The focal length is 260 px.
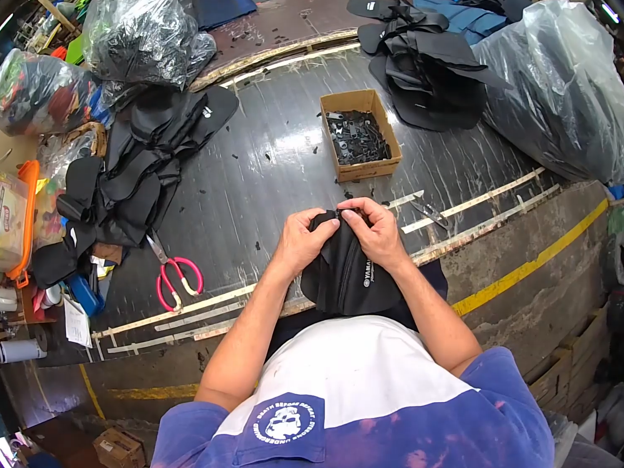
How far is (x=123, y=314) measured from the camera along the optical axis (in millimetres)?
485

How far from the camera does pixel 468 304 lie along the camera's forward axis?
112.3 cm

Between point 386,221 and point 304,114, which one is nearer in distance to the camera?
point 386,221

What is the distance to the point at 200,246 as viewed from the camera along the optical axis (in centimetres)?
50.0

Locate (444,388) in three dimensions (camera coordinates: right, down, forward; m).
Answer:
(0.154, 0.175, 0.225)

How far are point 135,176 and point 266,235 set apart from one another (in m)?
0.347

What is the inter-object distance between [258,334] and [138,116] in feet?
2.046

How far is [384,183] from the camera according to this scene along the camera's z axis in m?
0.499

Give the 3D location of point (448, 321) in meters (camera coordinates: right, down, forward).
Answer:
(0.236, 0.147, 0.374)

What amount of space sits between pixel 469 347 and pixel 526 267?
4.235ft

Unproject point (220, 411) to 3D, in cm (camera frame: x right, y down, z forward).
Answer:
(-12.6, 24.8, 27.5)

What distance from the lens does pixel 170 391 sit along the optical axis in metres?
1.172

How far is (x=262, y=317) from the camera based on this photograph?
1.269 feet

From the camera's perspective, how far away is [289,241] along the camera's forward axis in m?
0.403

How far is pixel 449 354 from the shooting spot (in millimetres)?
357

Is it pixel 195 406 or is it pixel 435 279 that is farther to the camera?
pixel 435 279

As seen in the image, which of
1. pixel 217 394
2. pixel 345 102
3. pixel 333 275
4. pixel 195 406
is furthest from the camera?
pixel 345 102

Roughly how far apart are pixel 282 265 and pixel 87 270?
0.542m

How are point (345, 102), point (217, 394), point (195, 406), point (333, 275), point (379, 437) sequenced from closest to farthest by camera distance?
point (379, 437)
point (195, 406)
point (217, 394)
point (333, 275)
point (345, 102)

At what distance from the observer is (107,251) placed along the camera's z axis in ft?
1.593

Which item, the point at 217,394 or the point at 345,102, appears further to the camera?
the point at 345,102

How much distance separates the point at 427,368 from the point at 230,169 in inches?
20.38

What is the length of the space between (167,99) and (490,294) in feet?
5.341
